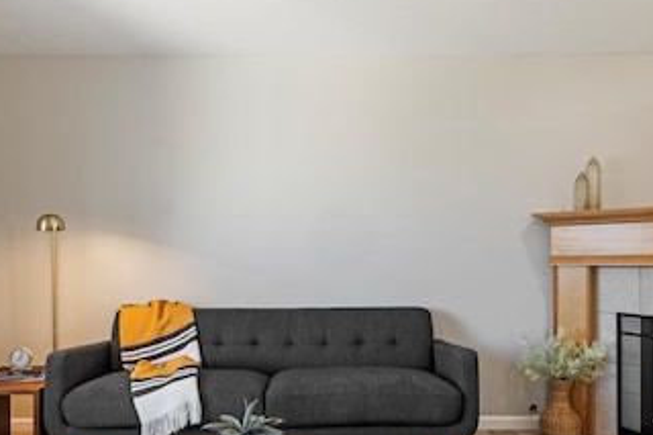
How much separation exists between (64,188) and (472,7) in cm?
275

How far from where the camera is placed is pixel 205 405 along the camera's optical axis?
2.58 m

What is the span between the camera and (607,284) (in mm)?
3345

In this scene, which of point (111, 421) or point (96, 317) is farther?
point (96, 317)

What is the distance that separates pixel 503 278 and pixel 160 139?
2.44 m

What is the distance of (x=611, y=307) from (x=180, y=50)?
3.16 meters

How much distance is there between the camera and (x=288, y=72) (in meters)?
3.64

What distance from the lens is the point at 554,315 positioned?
3493 millimetres

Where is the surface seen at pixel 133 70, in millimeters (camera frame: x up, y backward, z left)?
(942, -3618, 1274)

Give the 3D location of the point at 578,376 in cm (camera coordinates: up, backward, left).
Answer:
(-98, -319, -152)

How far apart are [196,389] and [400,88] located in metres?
2.30

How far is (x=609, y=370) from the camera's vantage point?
3.25 m

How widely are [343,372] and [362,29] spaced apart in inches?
79.7

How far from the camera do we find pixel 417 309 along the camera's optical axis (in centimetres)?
334

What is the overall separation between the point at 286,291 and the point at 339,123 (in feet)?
3.80

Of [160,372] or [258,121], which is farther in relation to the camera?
[258,121]

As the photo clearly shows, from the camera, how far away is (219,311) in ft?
10.8

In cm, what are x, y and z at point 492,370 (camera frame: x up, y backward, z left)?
(-103, -348, -110)

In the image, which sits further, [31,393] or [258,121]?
[258,121]

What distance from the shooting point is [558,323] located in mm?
3437

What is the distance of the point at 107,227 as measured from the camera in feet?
11.5
